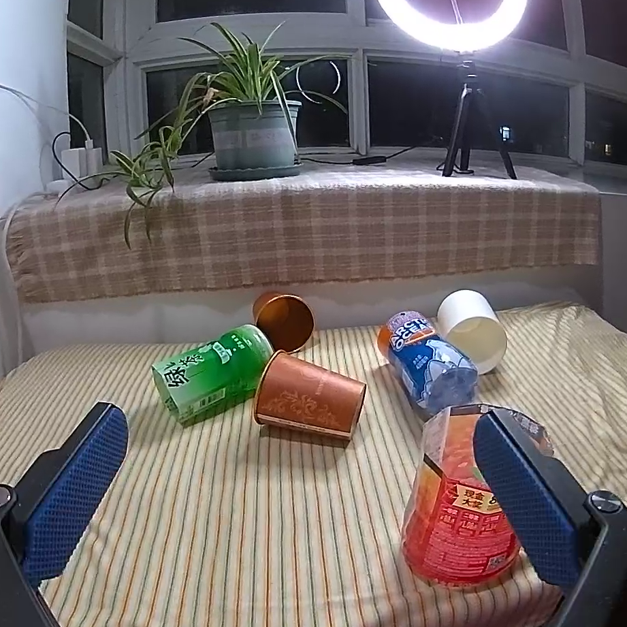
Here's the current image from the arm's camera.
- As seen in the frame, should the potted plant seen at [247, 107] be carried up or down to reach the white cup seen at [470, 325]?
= down
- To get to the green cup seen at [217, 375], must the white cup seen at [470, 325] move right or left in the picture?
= left
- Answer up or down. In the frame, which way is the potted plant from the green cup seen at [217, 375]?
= up
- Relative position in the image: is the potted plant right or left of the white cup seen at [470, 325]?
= left
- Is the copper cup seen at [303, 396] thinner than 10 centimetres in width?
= Yes
